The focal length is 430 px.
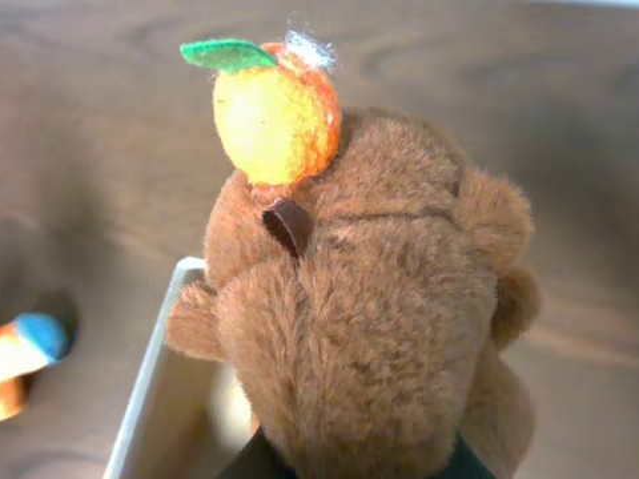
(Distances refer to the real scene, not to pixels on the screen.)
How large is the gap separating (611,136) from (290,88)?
1.268 ft

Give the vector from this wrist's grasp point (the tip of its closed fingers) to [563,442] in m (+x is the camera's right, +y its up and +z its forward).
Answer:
(0.176, -0.119, 0.215)

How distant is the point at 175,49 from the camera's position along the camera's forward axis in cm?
50.0

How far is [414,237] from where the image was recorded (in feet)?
0.23

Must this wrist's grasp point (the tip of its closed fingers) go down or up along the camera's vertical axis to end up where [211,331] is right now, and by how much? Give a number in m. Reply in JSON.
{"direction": "up", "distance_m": 0.019}

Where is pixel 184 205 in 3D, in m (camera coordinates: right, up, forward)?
(-0.134, 0.034, 0.444)

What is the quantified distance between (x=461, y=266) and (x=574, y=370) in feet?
1.06

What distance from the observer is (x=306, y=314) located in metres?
0.07

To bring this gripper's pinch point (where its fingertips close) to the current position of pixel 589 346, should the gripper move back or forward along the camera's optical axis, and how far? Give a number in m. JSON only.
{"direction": "forward", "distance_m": 0.226}

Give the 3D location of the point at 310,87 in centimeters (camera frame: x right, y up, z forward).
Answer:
(-0.1, 2.8, 7.8)

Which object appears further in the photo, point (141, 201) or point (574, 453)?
point (141, 201)

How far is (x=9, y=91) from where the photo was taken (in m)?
0.55

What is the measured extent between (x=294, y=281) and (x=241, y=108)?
0.03 meters

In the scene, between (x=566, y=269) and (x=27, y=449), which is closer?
(x=566, y=269)

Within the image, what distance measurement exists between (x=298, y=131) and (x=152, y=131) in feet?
1.47

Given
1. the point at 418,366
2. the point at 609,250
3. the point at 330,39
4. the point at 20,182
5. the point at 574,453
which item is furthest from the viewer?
the point at 20,182

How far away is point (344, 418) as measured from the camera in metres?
0.06

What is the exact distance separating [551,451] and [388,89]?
1.127ft

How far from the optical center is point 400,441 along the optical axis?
5.7cm

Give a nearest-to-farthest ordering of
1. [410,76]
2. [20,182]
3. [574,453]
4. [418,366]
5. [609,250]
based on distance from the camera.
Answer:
[418,366]
[574,453]
[609,250]
[410,76]
[20,182]

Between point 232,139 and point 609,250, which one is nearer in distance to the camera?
point 232,139

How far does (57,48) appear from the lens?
546mm

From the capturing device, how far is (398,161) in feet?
0.26

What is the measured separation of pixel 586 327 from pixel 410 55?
299 millimetres

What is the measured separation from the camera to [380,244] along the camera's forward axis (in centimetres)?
6.8

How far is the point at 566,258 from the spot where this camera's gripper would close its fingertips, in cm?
31.5

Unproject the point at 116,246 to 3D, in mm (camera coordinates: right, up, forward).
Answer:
(-203, -7, 452)
